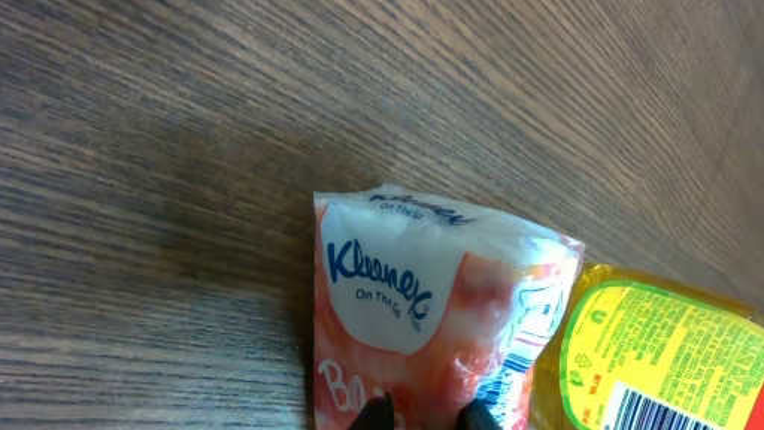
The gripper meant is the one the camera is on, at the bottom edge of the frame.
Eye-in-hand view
how far is the bottle located at 706,406 away from the gripper tips
(Unit: cm) Return JSON.

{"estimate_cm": 7.5}

